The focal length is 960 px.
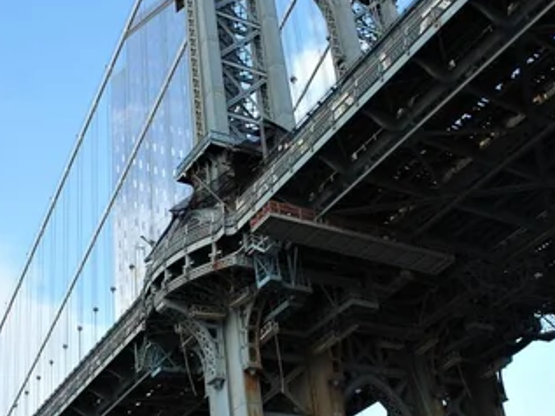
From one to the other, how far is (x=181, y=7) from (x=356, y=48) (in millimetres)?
8350

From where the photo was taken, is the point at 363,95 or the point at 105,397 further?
the point at 105,397

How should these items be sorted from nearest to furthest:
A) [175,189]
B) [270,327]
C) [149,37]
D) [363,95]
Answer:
1. [363,95]
2. [270,327]
3. [175,189]
4. [149,37]

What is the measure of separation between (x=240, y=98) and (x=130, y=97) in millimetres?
16192

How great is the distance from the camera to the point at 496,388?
1443 inches

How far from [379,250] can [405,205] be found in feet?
6.01

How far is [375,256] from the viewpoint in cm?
2933

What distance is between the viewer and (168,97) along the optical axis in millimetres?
42402

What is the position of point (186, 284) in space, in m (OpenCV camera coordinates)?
(-2.86, 2.39, 30.17)

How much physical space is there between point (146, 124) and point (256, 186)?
1655 centimetres

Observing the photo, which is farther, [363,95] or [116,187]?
[116,187]

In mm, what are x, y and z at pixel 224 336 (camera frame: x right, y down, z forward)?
(-1677, 4105, 30601)

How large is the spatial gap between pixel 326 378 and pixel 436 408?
4730mm

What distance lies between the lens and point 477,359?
1448 inches

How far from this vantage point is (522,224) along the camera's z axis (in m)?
30.4

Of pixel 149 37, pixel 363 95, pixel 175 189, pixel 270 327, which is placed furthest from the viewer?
pixel 149 37

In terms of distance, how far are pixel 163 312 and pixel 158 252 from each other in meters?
2.04

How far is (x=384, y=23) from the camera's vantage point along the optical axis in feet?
130

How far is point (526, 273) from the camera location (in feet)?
107

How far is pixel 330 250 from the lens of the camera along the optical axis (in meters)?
29.4

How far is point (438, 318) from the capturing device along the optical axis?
33.7 metres

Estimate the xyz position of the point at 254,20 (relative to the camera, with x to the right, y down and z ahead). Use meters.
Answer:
(-0.82, -6.77, 35.15)

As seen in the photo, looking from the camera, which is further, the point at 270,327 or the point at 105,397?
the point at 105,397
